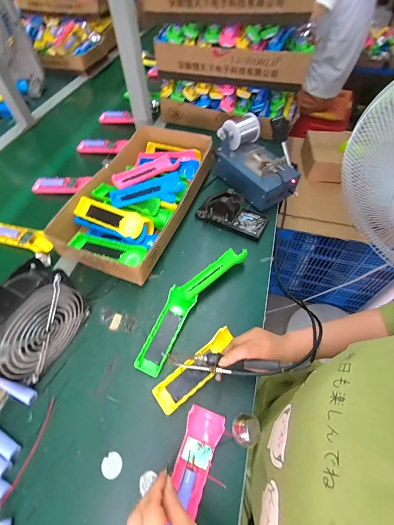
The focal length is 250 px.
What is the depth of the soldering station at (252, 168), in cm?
63.0
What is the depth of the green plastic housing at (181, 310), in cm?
47.1
